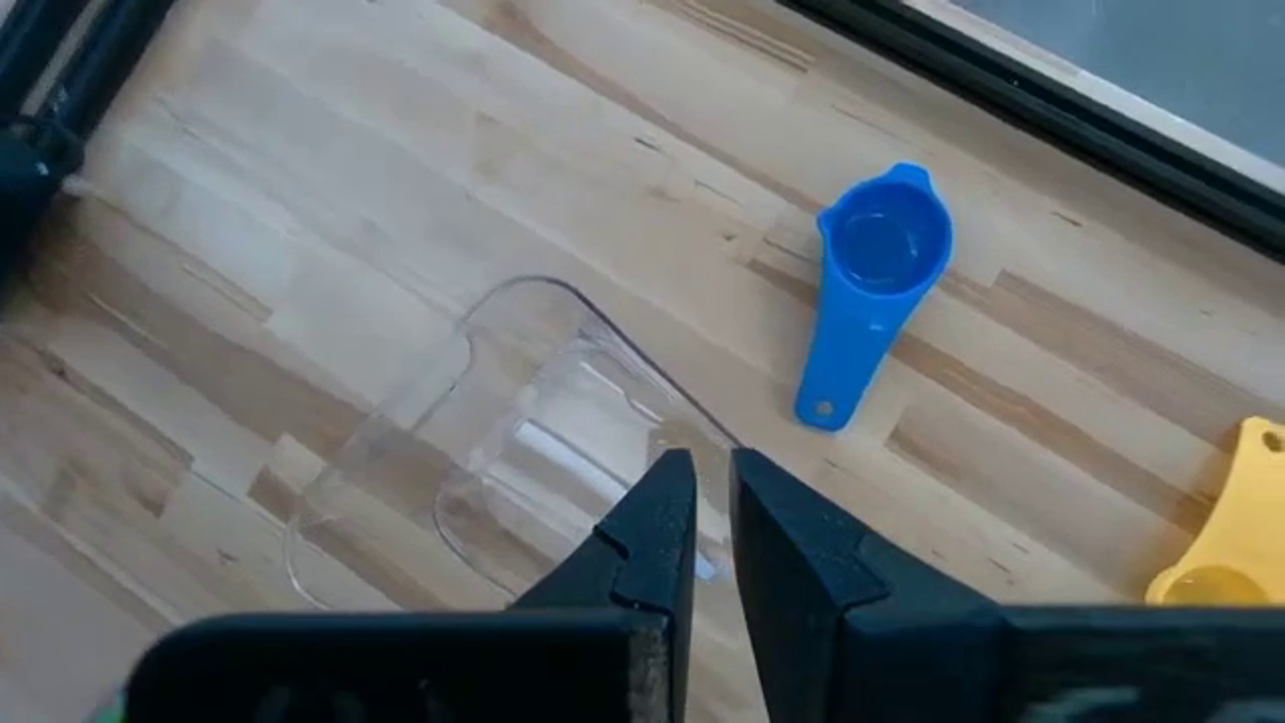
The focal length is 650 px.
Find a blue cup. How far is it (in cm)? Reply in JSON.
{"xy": [886, 227], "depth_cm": 33.1}
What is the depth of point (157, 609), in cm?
38.5
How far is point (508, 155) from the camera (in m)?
0.38
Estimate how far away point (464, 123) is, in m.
0.39
